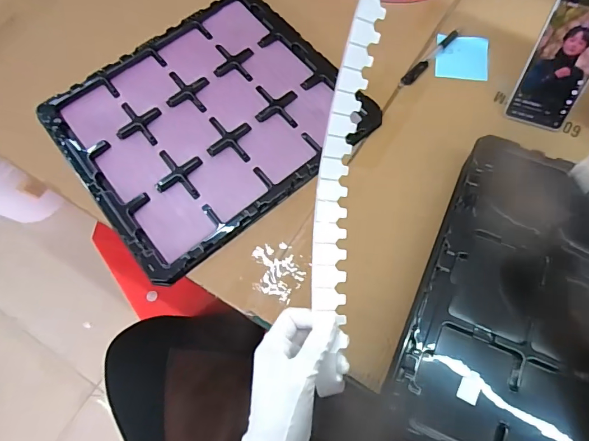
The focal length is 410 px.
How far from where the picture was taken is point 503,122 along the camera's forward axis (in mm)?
566

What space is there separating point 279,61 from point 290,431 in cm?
49.8

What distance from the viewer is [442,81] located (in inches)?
23.39

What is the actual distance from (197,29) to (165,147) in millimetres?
210

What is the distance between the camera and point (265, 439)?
338 millimetres

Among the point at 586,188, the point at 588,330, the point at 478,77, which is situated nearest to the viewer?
the point at 586,188

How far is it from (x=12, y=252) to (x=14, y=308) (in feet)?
0.60

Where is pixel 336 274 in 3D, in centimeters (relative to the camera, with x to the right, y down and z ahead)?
(3.8, 4.9, 37.3)

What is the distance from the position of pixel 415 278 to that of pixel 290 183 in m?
0.20

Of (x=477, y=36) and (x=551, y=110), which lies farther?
(x=477, y=36)

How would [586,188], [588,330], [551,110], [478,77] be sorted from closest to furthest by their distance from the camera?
[586,188] < [588,330] < [551,110] < [478,77]

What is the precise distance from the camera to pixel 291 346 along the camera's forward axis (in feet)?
1.23

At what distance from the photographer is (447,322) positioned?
40.3cm

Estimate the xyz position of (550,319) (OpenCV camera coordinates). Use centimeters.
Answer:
(28.4, 11.0, 44.0)

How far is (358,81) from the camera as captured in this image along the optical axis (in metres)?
0.37

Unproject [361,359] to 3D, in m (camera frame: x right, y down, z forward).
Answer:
(0.076, 0.157, 0.467)

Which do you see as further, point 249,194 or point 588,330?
point 249,194

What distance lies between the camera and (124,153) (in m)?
0.59

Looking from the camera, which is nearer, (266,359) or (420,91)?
(266,359)

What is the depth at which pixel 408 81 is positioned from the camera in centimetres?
59.1

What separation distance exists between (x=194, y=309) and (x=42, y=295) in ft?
2.81

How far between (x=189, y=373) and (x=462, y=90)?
0.55m

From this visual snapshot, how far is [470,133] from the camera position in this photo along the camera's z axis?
1.862 ft
